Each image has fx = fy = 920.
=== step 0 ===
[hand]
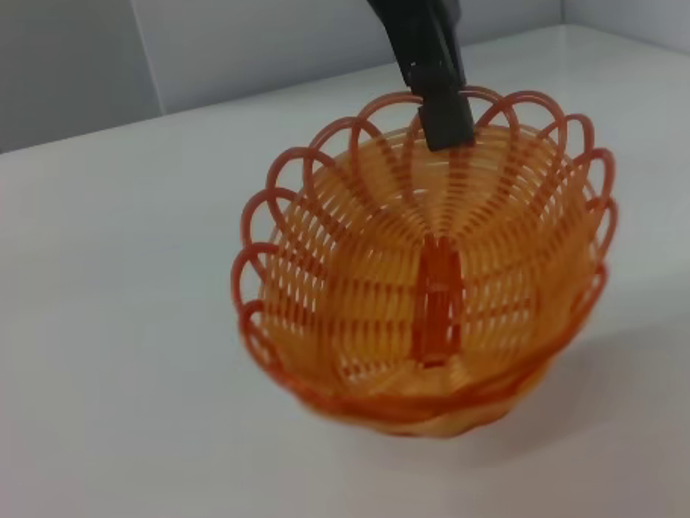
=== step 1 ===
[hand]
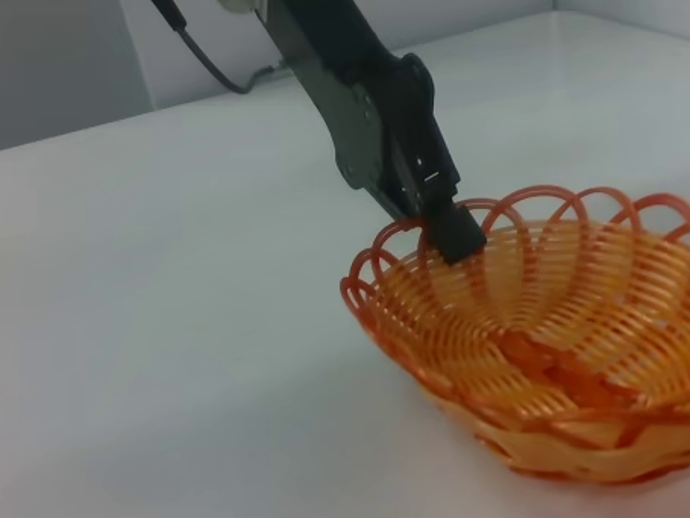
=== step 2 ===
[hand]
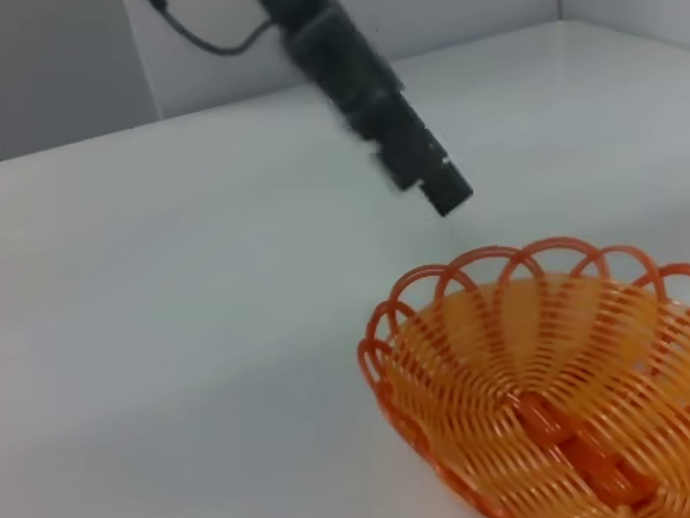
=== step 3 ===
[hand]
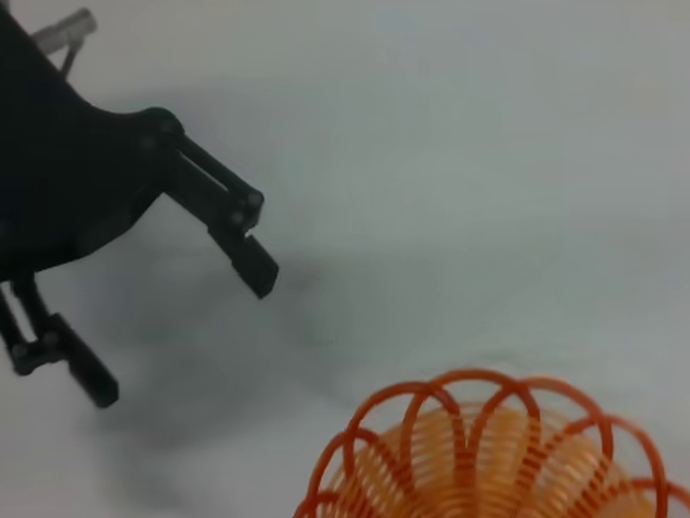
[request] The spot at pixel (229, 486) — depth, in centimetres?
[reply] 32.7 centimetres
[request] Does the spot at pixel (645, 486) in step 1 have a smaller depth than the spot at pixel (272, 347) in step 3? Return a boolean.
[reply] true
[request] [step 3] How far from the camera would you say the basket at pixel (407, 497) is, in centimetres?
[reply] 30.4 centimetres
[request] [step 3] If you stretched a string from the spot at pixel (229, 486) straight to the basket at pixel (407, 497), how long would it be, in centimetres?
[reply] 6.6 centimetres
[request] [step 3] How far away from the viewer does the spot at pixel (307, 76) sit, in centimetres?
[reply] 49.2 centimetres
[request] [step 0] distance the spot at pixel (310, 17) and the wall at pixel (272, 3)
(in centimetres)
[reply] 3.5 centimetres
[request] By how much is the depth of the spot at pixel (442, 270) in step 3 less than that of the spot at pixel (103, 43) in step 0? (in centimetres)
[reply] 65.4 centimetres
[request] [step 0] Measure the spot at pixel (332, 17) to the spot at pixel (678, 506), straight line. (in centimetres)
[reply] 62.7 centimetres
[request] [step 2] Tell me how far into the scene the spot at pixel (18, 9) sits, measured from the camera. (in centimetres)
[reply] 100.7 centimetres
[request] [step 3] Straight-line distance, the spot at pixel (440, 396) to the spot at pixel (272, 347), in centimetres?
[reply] 9.2 centimetres
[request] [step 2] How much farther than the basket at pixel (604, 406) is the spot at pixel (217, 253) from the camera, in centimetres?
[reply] 20.7 centimetres
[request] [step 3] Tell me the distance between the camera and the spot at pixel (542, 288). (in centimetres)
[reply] 38.2 centimetres
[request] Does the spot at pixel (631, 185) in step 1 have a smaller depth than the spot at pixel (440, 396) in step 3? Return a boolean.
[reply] false
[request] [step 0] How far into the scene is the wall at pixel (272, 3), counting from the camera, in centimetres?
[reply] 80.9 centimetres
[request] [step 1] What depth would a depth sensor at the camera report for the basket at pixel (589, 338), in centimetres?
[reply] 34.8 centimetres
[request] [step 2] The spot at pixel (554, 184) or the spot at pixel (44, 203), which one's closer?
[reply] the spot at pixel (554, 184)
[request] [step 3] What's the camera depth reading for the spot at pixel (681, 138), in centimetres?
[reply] 44.0 centimetres
